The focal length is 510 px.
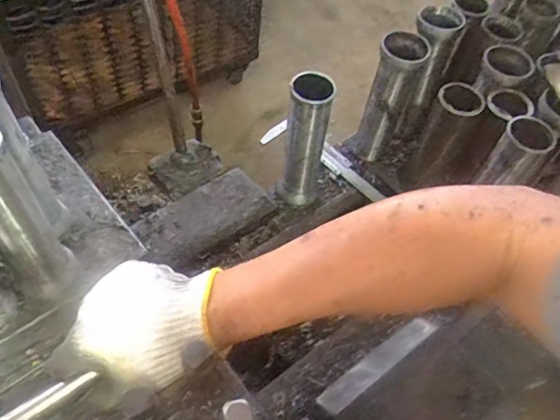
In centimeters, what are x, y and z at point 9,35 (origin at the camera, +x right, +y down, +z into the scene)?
(-79.7, -51.4, 152.2)

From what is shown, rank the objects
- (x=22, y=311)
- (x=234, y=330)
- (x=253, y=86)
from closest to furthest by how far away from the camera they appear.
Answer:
(x=234, y=330), (x=22, y=311), (x=253, y=86)

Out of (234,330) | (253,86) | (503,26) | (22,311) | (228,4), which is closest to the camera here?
(234,330)

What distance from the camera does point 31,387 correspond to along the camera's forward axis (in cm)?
47.8

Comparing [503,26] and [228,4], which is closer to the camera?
[503,26]

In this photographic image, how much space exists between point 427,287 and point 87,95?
63.76 inches

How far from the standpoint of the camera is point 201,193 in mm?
655

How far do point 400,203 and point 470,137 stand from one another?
296 millimetres

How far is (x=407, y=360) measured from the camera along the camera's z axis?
44.5 cm

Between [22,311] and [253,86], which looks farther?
[253,86]

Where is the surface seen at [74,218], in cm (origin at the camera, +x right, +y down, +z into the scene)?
(-22.2, 0.9, 55.7)

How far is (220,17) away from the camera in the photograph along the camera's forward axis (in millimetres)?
1727

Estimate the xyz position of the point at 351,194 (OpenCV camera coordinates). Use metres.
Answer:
(0.098, -0.022, 0.706)

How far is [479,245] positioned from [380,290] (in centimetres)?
6.8

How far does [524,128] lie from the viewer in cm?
53.2

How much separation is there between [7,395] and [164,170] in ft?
1.06

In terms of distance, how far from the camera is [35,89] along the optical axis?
166.7 cm

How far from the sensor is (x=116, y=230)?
54.9 centimetres

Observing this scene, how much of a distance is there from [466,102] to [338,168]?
207mm

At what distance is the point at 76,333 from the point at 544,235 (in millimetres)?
300

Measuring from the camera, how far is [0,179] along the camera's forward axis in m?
0.39

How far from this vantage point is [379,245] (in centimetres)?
33.2

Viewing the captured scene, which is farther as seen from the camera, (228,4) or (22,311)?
(228,4)
